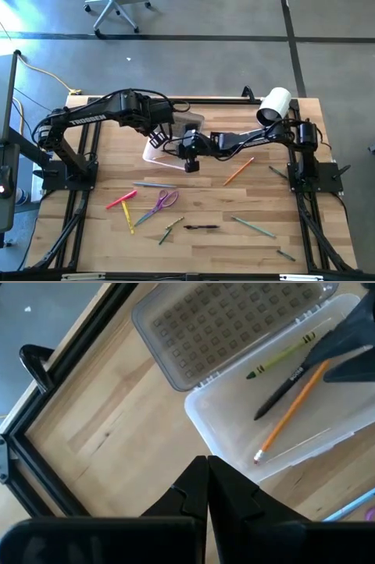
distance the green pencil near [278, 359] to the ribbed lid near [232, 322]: 3.0 in
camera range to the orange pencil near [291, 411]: 12.3 in
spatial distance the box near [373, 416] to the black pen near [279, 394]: 4.2 in
